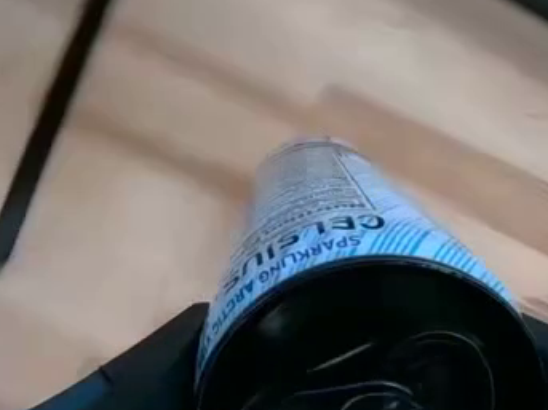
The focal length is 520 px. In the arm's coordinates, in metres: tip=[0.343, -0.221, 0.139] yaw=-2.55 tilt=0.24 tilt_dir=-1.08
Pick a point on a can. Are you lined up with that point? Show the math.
Can: at (373, 385)
Going straight down, the gripper lands at: (366, 323)
Error right in the picture: about -0.003 m
Error up in the picture: about -0.001 m
Picture right, in the arm's axes = (cos(yaw), sin(yaw)) = (cos(-2.55), sin(-2.55)) = (-0.830, -0.558)
Picture up, in the arm's axes = (-sin(yaw), cos(yaw)) = (0.558, -0.830)
Move = error right * picture right + error up * picture up = -0.003 * (-0.830, -0.558) + (-0.001) * (0.558, -0.830) = (0.002, 0.003) m
Goal = tip + move = (0.343, -0.221) + (0.002, 0.003) = (0.345, -0.218) m
Distance to move = sqrt(0.002^2 + 0.003^2) = 0.004 m
Lined up (within 0.02 m)? 0.004 < 0.02, so yes
